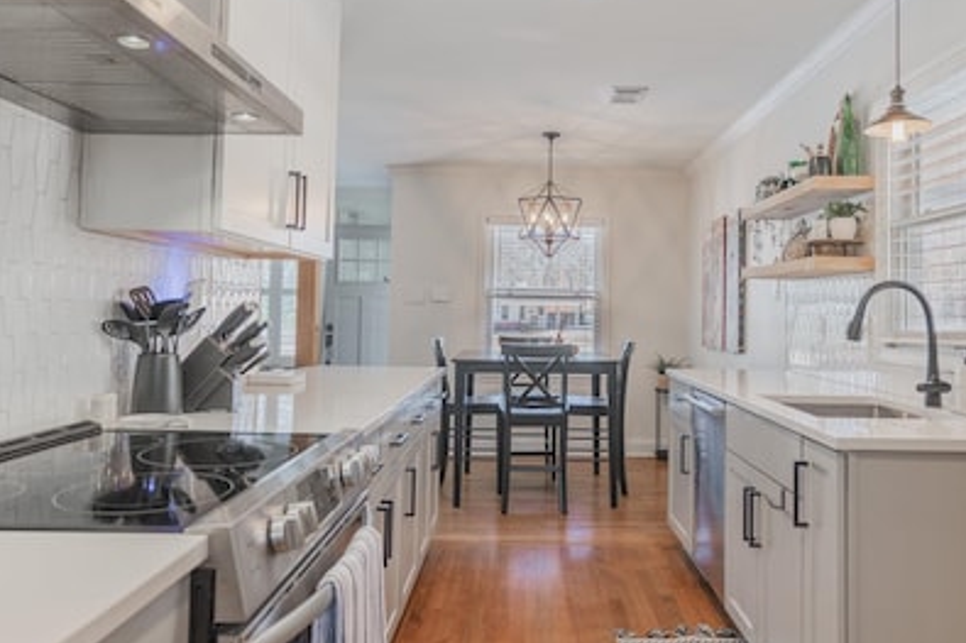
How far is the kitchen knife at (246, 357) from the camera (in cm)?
207.6
